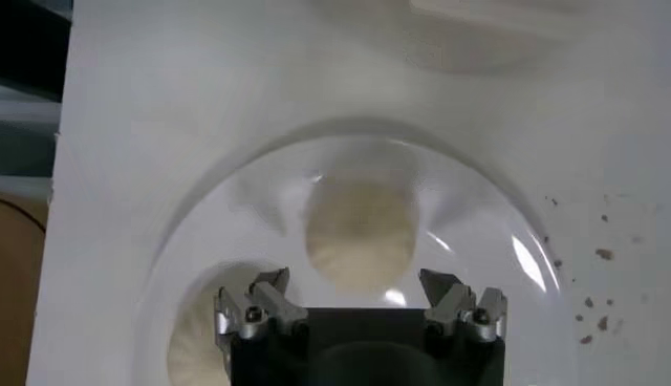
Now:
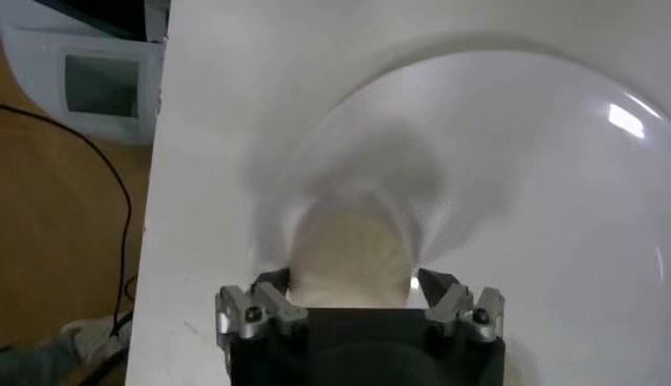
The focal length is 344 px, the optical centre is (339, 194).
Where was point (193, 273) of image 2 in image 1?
[87, 353]
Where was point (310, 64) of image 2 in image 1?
[192, 150]
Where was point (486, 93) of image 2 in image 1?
[342, 170]
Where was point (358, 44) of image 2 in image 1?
[234, 131]
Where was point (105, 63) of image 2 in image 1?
[41, 126]
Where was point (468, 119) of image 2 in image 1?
[330, 192]
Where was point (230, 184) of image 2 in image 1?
[121, 264]
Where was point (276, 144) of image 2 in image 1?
[164, 224]
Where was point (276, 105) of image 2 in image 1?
[162, 189]
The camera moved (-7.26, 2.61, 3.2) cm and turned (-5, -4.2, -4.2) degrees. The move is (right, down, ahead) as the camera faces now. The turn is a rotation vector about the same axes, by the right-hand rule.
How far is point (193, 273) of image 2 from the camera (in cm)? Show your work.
In image 1: (87, 353)
Lens distortion: small
Corrected for the turn = (87, 353) rotated by (5, 4.2, 4.2) degrees = (122, 295)
Disparity in x = 122 - 193 = -71 px
Pixels from centre = 122 - 339 = -217 px
Depth = (focal length · move right - pixels from centre · move ahead) / disparity = (344 · (-7.26) - (-217) · 3.2) / (-71) = (-2497.44 - (-694.4)) / (-71) = -1803.04 / (-71) = 25.4 cm
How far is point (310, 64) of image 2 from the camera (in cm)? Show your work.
In image 1: (192, 150)
Lens distortion: small
Corrected for the turn = (192, 150) rotated by (5, 4.2, 4.2) degrees = (223, 111)
Disparity in x = 223 - 310 = -87 px
Pixels from centre = 223 - 339 = -116 px
Depth = (focal length · move right - pixels from centre · move ahead) / disparity = (344 · (-7.26) - (-116) · 3.2) / (-87) = (-2497.44 - (-371.2)) / (-87) = -2126.24 / (-87) = 24.4 cm
